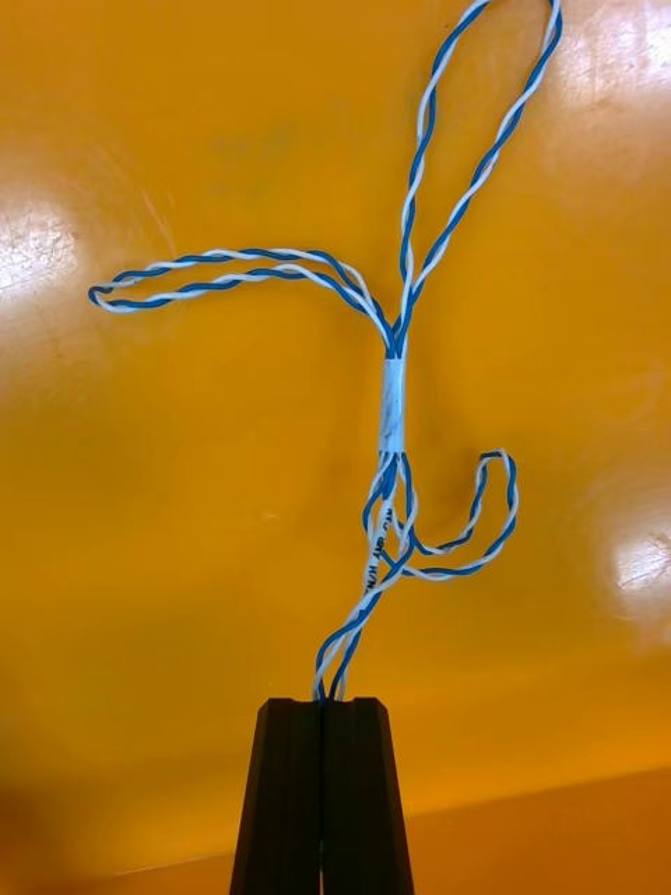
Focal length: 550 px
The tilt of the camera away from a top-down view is 21 degrees.
